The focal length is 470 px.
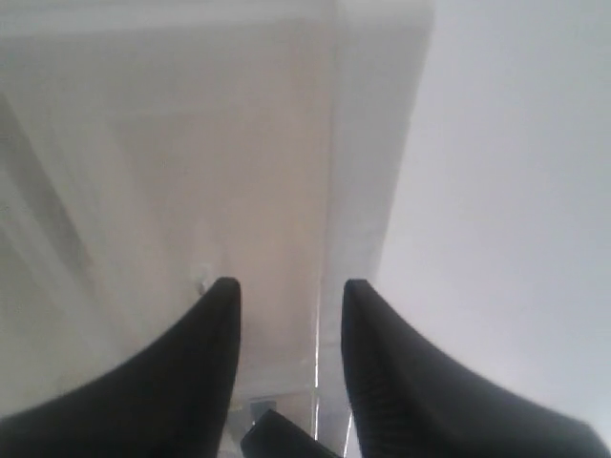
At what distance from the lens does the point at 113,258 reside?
141 millimetres

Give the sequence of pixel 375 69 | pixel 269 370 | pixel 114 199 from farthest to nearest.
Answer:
pixel 269 370
pixel 114 199
pixel 375 69

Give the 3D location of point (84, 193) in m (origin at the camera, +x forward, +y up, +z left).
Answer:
(0.123, 0.004, 0.057)

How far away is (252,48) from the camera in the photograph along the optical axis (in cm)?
9.3

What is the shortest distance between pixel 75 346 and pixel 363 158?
0.423 ft

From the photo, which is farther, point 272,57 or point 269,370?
point 269,370

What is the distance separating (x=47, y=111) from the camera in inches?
4.16

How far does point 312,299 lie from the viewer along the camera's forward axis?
0.513ft

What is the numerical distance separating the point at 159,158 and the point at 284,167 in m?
0.030

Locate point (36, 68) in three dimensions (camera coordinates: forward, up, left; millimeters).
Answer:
(98, 29, 55)

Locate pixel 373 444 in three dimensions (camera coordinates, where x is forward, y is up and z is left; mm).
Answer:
(94, -47, -14)

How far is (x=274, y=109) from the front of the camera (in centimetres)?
10.3

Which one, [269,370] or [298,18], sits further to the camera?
[269,370]

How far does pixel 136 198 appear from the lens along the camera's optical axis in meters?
0.123

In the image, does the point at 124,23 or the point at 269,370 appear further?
the point at 269,370

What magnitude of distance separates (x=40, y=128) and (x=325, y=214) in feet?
0.234

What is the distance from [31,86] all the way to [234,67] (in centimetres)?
4.4

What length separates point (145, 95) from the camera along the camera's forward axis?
101 millimetres

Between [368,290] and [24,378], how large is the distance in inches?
5.77

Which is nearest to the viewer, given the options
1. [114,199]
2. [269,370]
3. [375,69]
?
[375,69]

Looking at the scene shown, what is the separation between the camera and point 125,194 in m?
0.122

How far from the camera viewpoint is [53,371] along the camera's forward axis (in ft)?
0.592

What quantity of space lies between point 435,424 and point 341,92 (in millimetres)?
66
